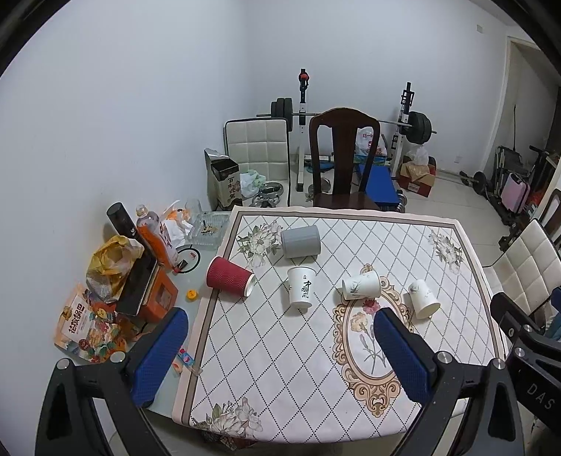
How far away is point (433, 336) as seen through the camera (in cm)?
44.2

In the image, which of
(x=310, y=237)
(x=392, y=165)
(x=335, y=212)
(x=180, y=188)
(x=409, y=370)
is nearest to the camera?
(x=409, y=370)

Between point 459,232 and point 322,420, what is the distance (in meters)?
0.817

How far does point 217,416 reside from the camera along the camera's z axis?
350 mm

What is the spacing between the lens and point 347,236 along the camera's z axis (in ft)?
2.335

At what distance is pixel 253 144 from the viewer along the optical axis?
1409 mm

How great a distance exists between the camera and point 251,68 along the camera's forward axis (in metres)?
1.783

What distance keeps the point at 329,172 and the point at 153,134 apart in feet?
6.437

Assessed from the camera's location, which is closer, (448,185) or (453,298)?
(453,298)

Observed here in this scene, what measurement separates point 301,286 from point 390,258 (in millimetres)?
315

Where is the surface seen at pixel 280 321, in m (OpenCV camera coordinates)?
(0.001, 0.226, 0.521)

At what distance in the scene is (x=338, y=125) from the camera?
3.836 ft

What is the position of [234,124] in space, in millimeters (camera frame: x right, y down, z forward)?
(-297, -674, 1344)

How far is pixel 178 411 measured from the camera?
347mm

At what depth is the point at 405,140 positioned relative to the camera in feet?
6.436

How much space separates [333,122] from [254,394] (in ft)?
4.191

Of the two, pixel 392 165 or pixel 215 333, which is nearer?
pixel 215 333

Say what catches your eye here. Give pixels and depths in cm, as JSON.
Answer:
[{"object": "red ribbed cup", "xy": [228, 276], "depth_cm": 54.3}, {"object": "white cup", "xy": [361, 285], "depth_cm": 51.5}, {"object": "table", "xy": [262, 361], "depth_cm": 44.8}, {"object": "grey cup", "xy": [300, 241], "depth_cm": 60.8}]
